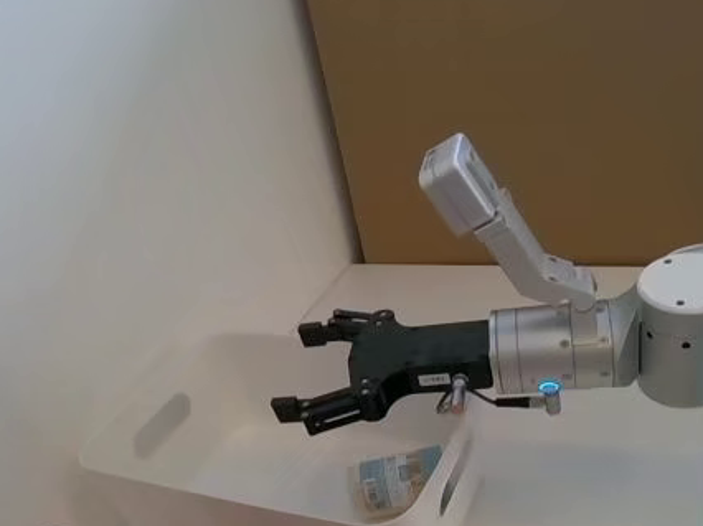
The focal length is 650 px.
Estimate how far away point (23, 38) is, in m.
0.500
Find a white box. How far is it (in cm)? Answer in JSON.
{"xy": [198, 464], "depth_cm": 62.9}
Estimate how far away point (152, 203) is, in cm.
63.0
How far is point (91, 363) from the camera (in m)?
0.572
